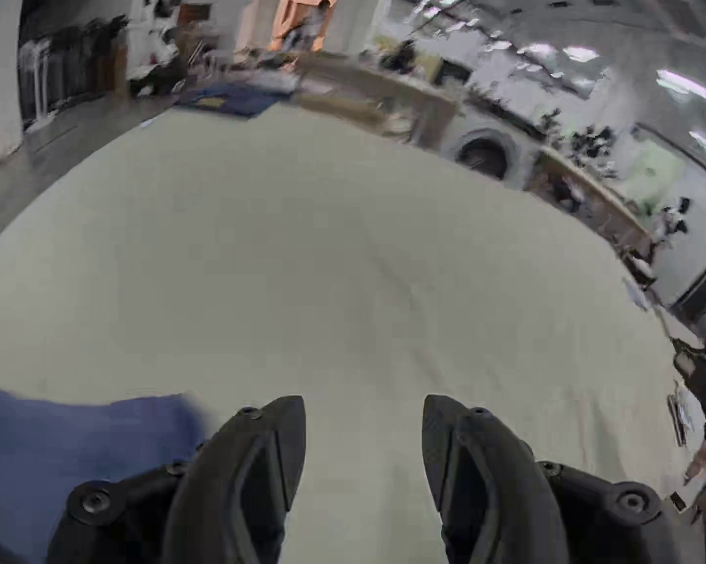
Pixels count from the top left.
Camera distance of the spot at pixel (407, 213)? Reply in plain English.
In this image, the depth of the spot at pixel (407, 213) is roughly 51.8 centimetres.
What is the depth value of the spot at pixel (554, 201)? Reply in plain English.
Judging by eye, the spot at pixel (554, 201) is 349.8 centimetres from the camera.
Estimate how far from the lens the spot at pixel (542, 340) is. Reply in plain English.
The distance from the camera to the spot at pixel (542, 340) comes out to 38.4 centimetres.
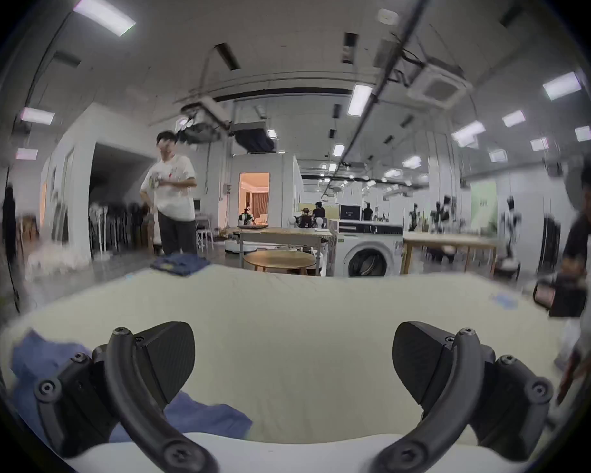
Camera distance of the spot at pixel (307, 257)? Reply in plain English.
In this image, the depth of the spot at pixel (307, 257) is roughly 196.9 centimetres.
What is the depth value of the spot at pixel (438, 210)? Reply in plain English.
Judging by eye, the spot at pixel (438, 210) is 375.4 centimetres from the camera.
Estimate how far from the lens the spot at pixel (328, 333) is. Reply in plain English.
The distance from the camera to the spot at pixel (328, 333) comes out to 43.7 centimetres.
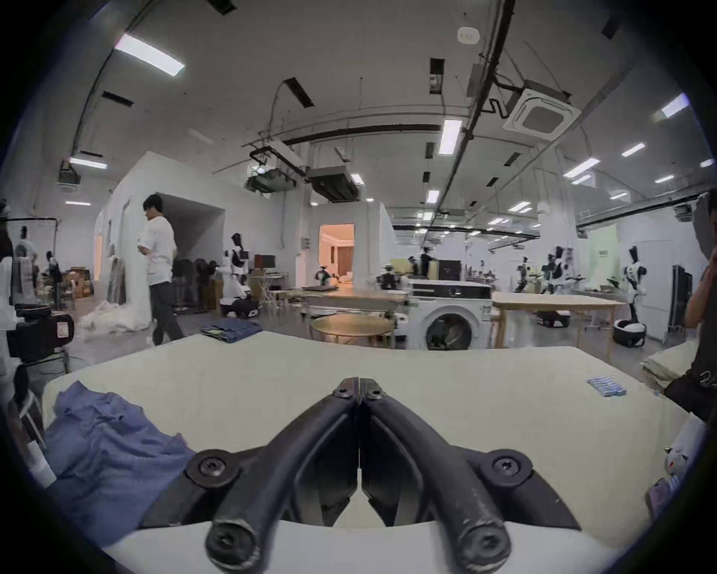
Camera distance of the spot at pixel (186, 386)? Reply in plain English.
In this image, the depth of the spot at pixel (186, 386) is roughly 43.3 centimetres.
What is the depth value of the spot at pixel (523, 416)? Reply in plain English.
Judging by eye, the spot at pixel (523, 416) is 36.1 centimetres from the camera.
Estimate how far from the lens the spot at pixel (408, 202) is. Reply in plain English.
The distance from the camera to the spot at pixel (408, 202) comes out to 866.1 centimetres.
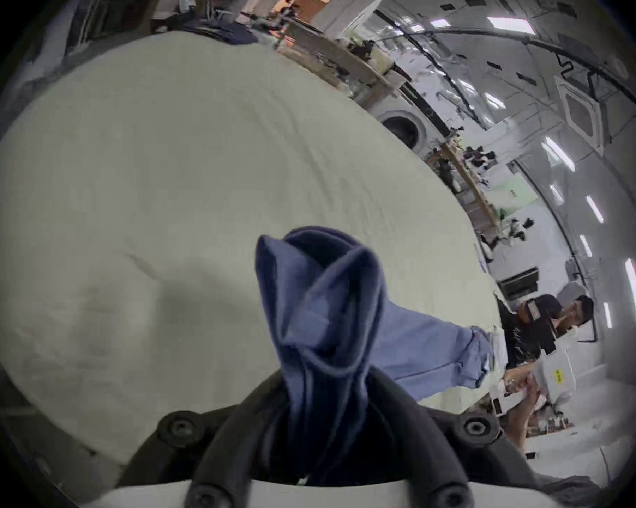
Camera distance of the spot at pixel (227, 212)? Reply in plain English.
In this image, the depth of the spot at pixel (227, 212) is roughly 19.0 centimetres.
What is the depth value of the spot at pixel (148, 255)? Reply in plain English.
Judging by eye, the spot at pixel (148, 255) is 13.0 centimetres from the camera.
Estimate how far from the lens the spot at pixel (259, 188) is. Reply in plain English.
The distance from the camera to the spot at pixel (259, 188) comes out to 22.7 centimetres.
